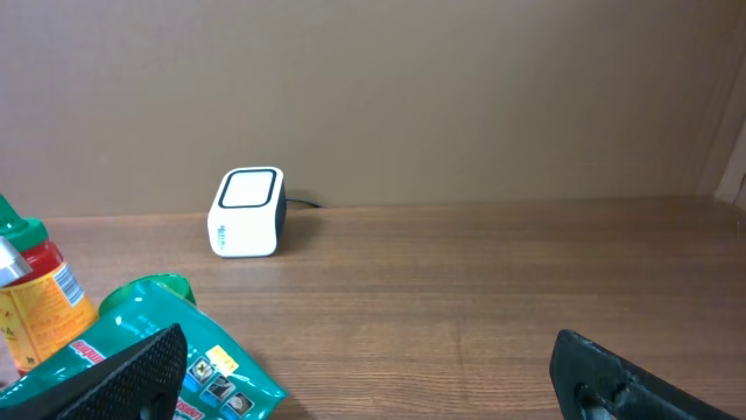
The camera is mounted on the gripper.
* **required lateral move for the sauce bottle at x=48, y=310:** left
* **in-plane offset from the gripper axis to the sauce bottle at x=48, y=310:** left 232 millimeters, down 108 millimeters
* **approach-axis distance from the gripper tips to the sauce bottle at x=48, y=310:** 141 millimeters
